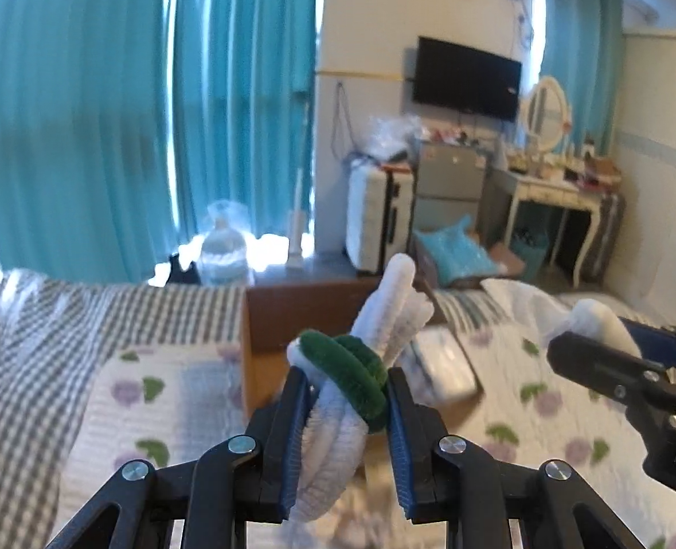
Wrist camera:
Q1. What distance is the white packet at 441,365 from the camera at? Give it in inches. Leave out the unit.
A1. 12.1

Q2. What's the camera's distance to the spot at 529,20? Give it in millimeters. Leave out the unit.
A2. 1668

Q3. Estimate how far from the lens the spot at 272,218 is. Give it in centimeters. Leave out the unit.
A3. 227.1

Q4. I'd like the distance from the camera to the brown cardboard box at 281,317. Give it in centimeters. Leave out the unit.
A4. 41.8

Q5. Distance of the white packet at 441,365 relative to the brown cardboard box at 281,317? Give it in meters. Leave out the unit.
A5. 0.198

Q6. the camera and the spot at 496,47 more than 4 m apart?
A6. Nope.

